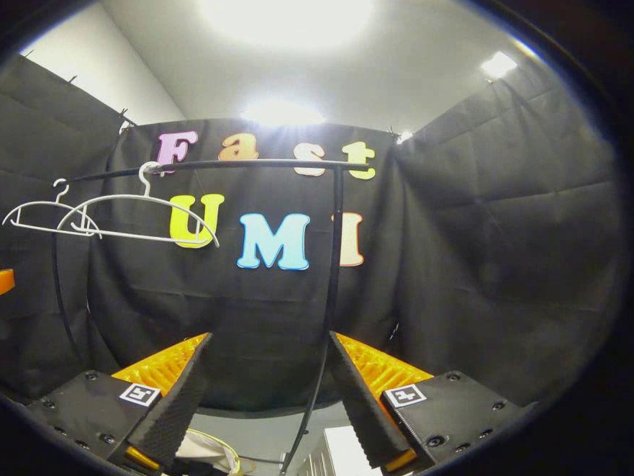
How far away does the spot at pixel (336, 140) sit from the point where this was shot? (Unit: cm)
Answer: 123.8
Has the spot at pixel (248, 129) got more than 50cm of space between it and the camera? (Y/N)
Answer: Y
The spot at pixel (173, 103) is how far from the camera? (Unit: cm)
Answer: 193.8
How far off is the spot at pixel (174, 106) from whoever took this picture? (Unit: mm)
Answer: 1975
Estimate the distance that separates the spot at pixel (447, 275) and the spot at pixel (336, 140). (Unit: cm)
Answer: 99.8
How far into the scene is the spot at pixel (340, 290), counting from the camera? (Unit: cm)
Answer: 111.8
